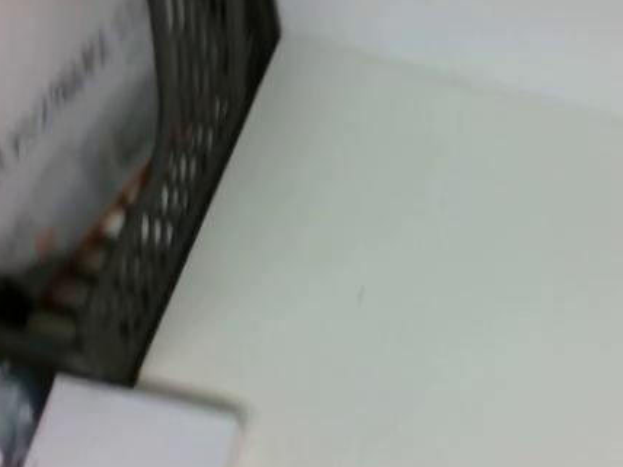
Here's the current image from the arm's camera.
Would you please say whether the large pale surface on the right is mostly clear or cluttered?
Mostly clear.
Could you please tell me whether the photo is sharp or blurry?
The photo is quite blurry and out of focus.
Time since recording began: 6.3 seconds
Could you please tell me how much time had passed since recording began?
6.3 seconds.
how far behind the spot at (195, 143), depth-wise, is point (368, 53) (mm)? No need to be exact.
84 millimetres
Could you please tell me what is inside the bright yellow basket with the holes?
The basket is dark, not bright yellow.
